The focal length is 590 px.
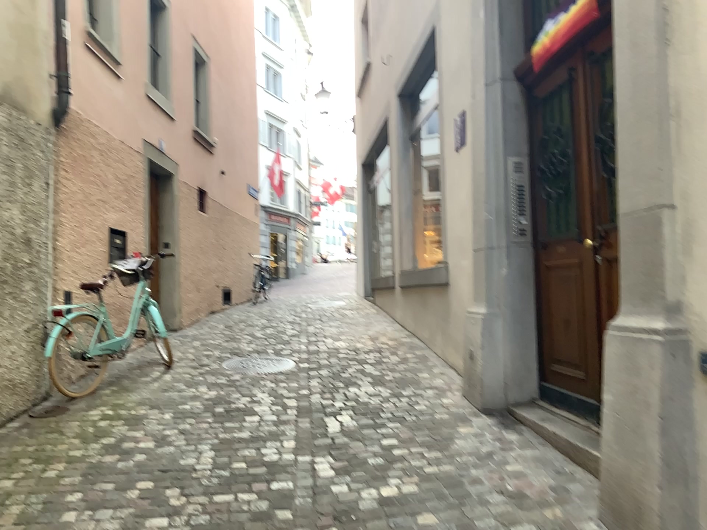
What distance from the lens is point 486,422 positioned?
12.6 ft

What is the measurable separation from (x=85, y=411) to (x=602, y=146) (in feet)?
12.5

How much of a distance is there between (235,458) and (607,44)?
313 cm

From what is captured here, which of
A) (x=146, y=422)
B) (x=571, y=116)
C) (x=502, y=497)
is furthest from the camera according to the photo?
(x=146, y=422)

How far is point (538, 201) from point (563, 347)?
100 centimetres

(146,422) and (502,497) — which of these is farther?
(146,422)

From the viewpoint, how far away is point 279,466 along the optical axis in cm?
322

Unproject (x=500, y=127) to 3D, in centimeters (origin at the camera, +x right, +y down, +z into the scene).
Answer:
(108, -98, 417)

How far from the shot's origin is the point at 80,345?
450 cm

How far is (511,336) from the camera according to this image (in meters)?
4.05

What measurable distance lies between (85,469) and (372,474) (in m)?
1.56

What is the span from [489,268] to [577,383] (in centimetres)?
98

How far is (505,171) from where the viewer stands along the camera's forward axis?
4.14 m

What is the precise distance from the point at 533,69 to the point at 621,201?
1599 mm

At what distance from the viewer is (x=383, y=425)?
3.87m

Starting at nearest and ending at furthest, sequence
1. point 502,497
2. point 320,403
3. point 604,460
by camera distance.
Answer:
point 604,460
point 502,497
point 320,403

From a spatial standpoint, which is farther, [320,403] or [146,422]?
[320,403]

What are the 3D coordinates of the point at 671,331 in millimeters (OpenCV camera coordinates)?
(1171, 239, 2131)

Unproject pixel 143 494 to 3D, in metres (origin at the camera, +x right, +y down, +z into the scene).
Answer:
(-1.01, 1.13, 2.91)

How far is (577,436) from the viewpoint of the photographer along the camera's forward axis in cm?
326

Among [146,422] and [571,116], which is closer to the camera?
[571,116]

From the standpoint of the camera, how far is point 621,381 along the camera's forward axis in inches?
93.9

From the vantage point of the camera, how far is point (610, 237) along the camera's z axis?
3229 mm
